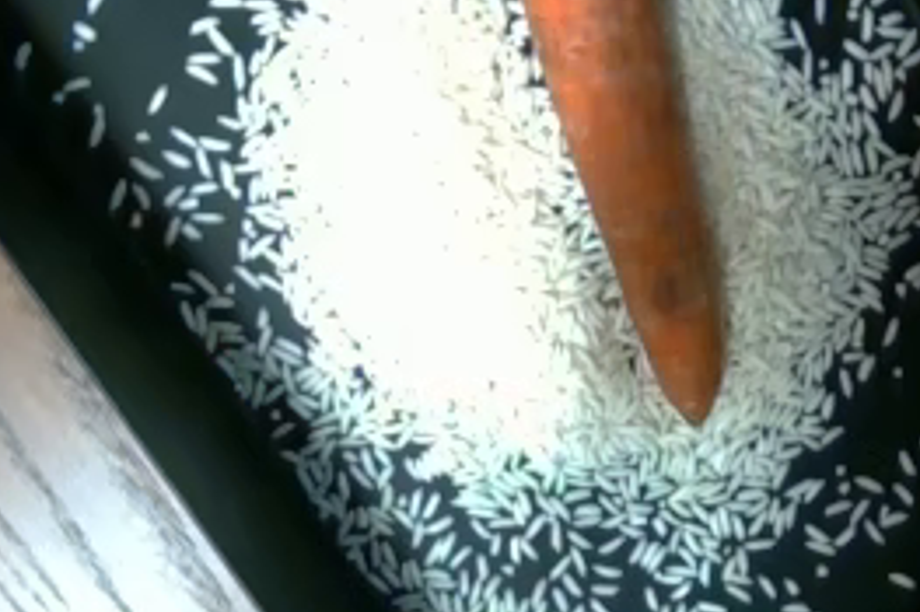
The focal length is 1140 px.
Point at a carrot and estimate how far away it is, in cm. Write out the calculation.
Position in the image: (662, 239)
Edges: (564, 127), (680, 102)
Size in pixels = √((680 - 564)² + (127 - 102)²) = 119 px
Actual size ≈ 2.3 cm
Depth = focal length · actual size / size in pixels = 1140 · 2.3 / 119 = 22.0 cm
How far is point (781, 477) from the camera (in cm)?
25.3
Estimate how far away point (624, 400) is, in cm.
24.7
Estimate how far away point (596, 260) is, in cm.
24.2
